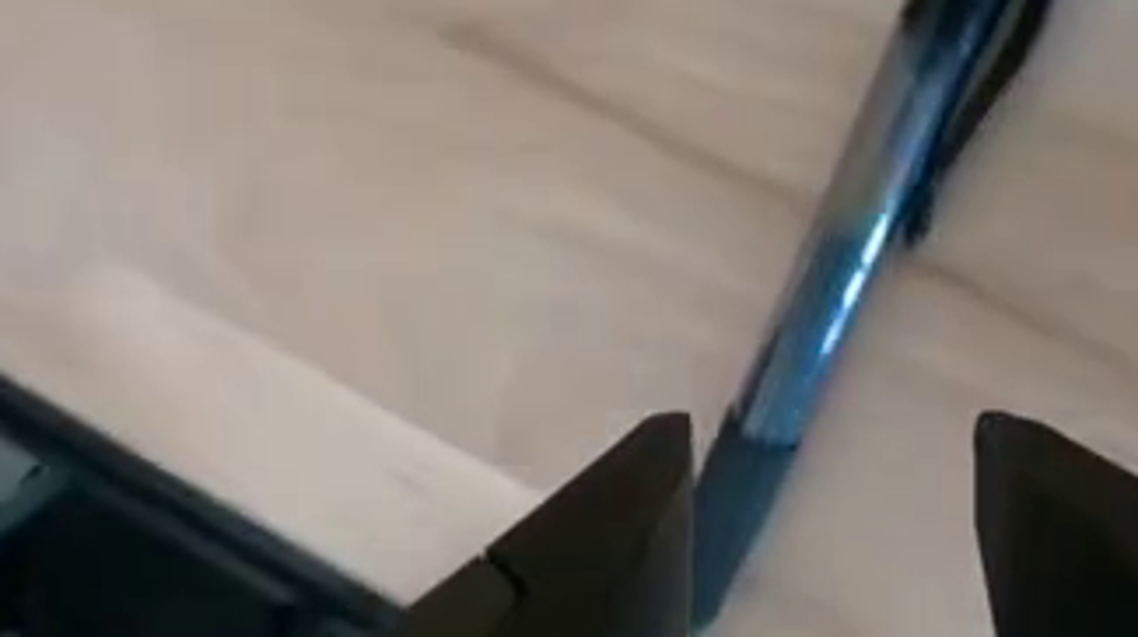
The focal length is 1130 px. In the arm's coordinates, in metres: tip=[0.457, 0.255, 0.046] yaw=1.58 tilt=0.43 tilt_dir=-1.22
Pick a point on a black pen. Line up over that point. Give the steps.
Black pen: pixel (901, 166)
Where the gripper would land: (932, 274)
Gap right in the picture: about -0.005 m
Gap up in the picture: about 0.015 m
Picture right, in the arm's axes = (cos(yaw), sin(yaw)) = (cos(1.58), sin(1.58)) = (-0.009, 1.000)
Picture up, in the arm's axes = (-sin(yaw), cos(yaw)) = (-1.000, -0.009)
Move = gap right * picture right + gap up * picture up = -0.005 * (-0.009, 1.000) + 0.015 * (-1.000, -0.009) = (-0.015, -0.005) m
New position = tip + move = (0.457, 0.255) + (-0.015, -0.005) = (0.442, 0.250) m
Length of the move = sqrt((-0.015)^2 + (-0.005)^2) = 0.016 m
Already lined up (within 0.02 m)? 0.016 < 0.02, so yes
